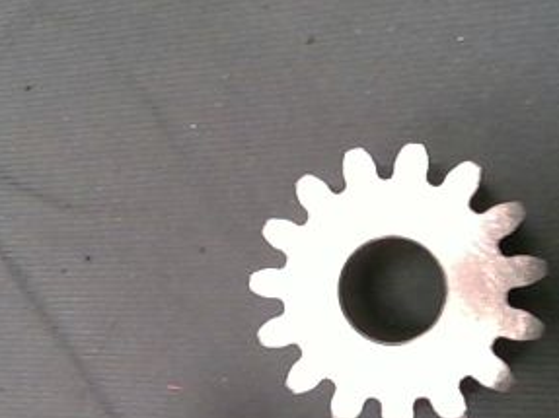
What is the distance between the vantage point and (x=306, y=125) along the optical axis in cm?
13.6

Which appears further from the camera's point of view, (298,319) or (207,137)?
(207,137)

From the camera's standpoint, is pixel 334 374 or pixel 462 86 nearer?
pixel 334 374

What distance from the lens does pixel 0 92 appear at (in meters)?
0.152

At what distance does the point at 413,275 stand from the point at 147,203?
0.051 m

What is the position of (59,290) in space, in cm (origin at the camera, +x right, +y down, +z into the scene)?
(-4.3, 1.6, 14.7)

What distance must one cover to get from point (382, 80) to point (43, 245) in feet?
0.236

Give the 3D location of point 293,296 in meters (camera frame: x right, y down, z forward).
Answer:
(0.002, 0.013, 0.109)

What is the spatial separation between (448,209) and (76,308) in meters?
0.077

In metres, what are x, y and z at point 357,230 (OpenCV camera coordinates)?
(0.011, 0.003, 0.107)

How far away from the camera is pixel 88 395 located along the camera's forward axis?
144 mm

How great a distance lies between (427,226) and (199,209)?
0.050 meters

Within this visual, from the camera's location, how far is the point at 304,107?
0.136 meters

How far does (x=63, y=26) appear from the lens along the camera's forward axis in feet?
0.491

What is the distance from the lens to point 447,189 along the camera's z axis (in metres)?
0.104

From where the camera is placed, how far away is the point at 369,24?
13.4 cm

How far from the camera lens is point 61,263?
5.78 inches

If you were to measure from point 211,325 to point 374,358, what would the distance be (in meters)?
0.042

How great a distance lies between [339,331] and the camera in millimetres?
107
